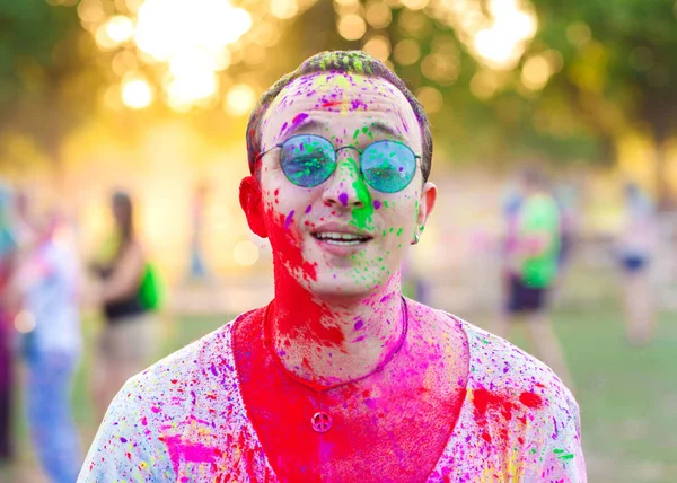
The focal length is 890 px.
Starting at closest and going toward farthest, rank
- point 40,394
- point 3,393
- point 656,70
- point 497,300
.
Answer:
point 40,394 < point 3,393 < point 497,300 < point 656,70

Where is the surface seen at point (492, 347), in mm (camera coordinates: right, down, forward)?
(375, 257, 2174)

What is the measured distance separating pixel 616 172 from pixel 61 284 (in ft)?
110

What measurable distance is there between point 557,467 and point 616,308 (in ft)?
40.4

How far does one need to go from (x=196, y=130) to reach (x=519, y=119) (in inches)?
684

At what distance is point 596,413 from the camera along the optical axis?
757 centimetres

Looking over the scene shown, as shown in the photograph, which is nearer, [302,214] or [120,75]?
[302,214]

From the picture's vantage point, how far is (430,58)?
907 inches

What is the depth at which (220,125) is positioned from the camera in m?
33.9

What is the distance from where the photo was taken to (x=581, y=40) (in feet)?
81.1

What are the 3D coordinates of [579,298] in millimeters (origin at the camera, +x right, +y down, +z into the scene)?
(3943, 933, 14633)

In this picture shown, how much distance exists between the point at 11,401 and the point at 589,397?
4957 millimetres

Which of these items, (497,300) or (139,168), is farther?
(139,168)

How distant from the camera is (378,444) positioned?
1.92 meters

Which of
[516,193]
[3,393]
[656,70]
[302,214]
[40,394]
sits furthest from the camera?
[656,70]

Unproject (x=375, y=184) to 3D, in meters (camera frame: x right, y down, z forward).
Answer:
(0.08, -0.12, 1.95)

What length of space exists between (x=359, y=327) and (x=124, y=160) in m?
69.3

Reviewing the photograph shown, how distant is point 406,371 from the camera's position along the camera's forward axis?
203cm

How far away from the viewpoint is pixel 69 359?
5754mm

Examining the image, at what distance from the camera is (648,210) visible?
36.0ft

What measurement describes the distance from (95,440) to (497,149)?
34.9 m

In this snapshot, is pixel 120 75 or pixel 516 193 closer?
pixel 516 193

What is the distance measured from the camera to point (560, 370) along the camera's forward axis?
26.3 feet
